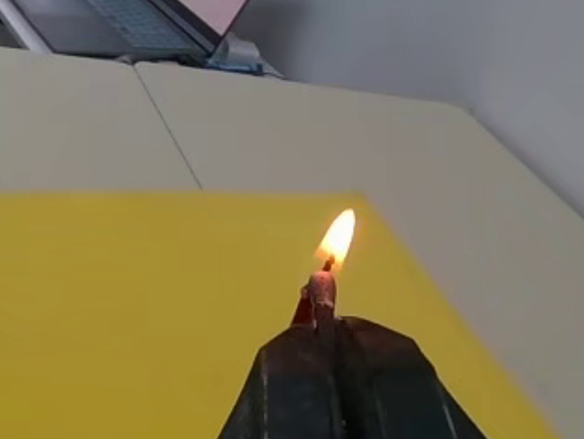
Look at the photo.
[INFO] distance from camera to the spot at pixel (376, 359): 79 millimetres.
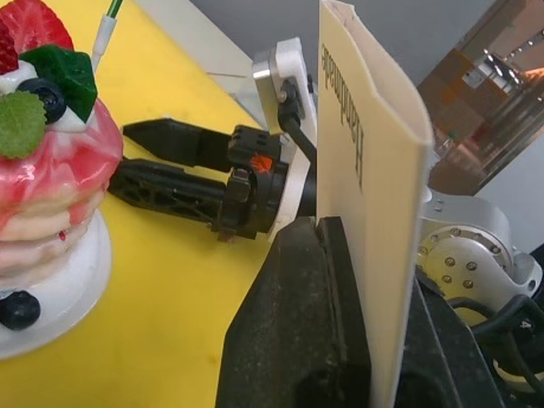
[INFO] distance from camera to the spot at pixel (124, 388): 186 millimetres.
